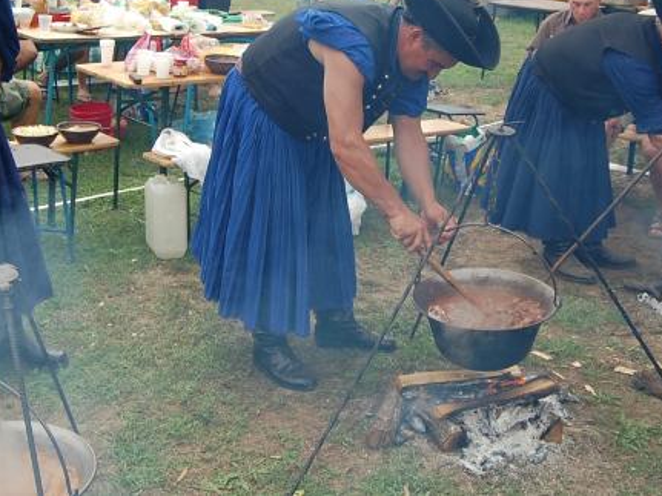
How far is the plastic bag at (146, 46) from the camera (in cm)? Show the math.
Edge pixels: (124, 62), (158, 38)
True size ≈ 32.3 cm
Apparent size = √((158 − 124)² + (62 − 38)²) = 42 px
Focal length ≈ 940 px
Distance from the camera = focal length × true size ÷ apparent size = 940 × 32.3 ÷ 42 = 722.9 cm
